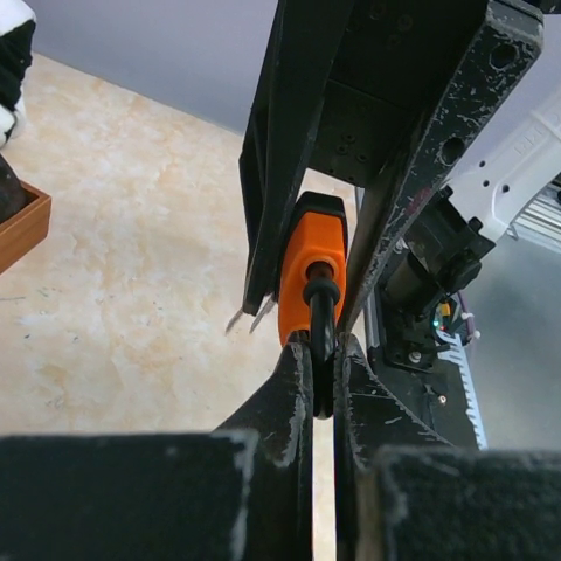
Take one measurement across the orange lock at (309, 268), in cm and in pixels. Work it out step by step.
Physical size ≈ 2.1 cm
Edges: (282, 266), (345, 272)
Size in pixels = √((345 − 282)² + (272 − 266)²) = 63 px
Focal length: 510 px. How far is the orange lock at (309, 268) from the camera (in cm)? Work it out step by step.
Depth = focal length × physical size ÷ size in pixels = 510 × 2.1 ÷ 63 = 17.0 cm
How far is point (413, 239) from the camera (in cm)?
53.3
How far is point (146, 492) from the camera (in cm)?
3.2
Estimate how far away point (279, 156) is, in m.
0.166
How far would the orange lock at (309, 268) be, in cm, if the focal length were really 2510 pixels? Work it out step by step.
Depth = focal length × physical size ÷ size in pixels = 2510 × 2.1 ÷ 63 = 83.7 cm
